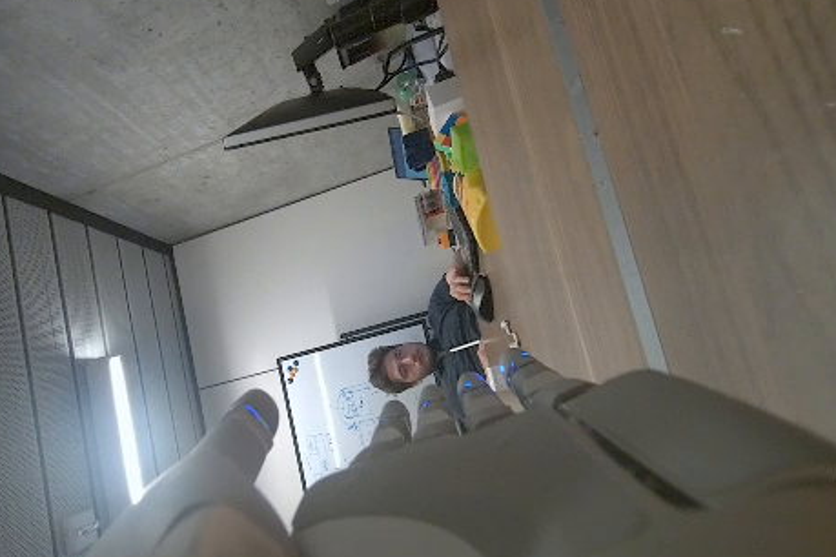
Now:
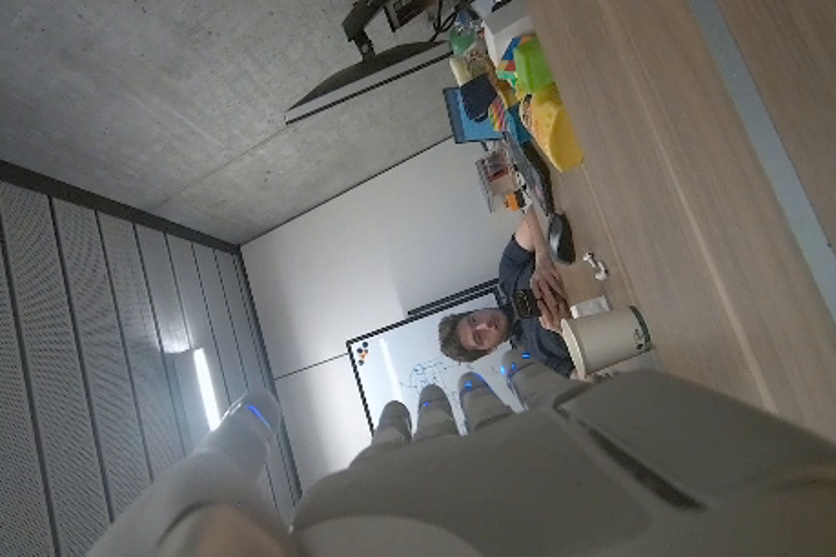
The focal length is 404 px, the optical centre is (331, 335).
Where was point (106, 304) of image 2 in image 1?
[7, 302]
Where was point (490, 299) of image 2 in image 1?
[418, 331]
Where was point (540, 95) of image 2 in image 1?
[471, 177]
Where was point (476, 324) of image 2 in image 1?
[402, 358]
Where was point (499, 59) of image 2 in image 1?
[438, 131]
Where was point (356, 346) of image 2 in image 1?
[286, 364]
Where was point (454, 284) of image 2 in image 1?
[387, 311]
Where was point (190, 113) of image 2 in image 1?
[123, 107]
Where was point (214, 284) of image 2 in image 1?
[139, 285]
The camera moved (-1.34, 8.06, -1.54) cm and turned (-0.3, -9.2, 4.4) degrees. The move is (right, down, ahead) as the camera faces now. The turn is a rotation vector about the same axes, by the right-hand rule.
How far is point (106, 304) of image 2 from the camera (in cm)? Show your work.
Match in image 1: (7, 302)
Lens distortion: small
With the camera's turn undone = (7, 302) rotated by (0.3, 9.2, -4.4) degrees = (101, 323)
Shift in y = 323 − 304 = 19 px
Pixels from centre = 323 − 335 = -12 px
Depth = (focal length × move down − pixels from centre × move ahead) ÷ shift = (404 × 8.06 − (-12) × (-1.54)) ÷ 19 = (3256.24 − 18.48) ÷ 19 = 3237.76 ÷ 19 = 170.4 cm
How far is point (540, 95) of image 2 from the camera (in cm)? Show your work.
Match in image 1: (471, 177)
Lens distortion: small, but non-square pixels can throw off triangulation
Depth by eye ≈ 60.5 cm
